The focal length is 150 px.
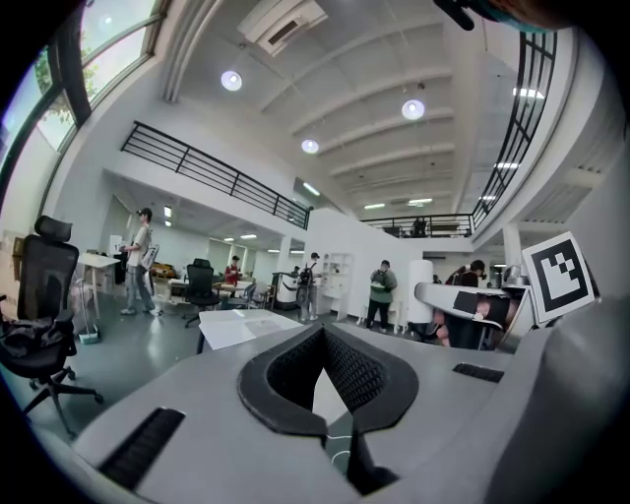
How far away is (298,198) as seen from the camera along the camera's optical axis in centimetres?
737.2

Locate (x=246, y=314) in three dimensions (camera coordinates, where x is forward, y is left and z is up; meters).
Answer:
(1.132, 0.611, -0.536)

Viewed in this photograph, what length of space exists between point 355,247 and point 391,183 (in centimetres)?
452.7

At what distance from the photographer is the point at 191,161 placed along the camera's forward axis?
2634 millimetres

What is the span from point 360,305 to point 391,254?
1620mm

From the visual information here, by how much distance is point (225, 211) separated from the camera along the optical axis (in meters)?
3.322

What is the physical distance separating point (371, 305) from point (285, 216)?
12.970 feet

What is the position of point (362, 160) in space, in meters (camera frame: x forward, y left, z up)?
(5.656, -1.864, 3.854)

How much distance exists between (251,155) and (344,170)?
400.5cm

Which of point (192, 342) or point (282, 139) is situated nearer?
point (192, 342)

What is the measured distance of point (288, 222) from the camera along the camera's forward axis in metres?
4.950

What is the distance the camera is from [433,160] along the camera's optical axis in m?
4.616

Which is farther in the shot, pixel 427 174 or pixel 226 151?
pixel 427 174

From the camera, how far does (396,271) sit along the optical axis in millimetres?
3598

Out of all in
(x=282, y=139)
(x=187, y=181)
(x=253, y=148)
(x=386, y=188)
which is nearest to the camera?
(x=187, y=181)

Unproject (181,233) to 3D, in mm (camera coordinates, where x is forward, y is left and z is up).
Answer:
(5513, 6437, 817)

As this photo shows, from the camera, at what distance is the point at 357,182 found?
7020 mm

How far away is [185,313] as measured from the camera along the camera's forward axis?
2091 millimetres

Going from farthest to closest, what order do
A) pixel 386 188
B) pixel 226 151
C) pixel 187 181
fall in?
pixel 386 188 > pixel 226 151 > pixel 187 181

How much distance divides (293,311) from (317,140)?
6.116m

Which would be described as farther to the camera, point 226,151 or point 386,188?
point 386,188

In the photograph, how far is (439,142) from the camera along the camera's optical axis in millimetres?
3800

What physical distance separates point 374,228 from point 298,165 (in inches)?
150.20
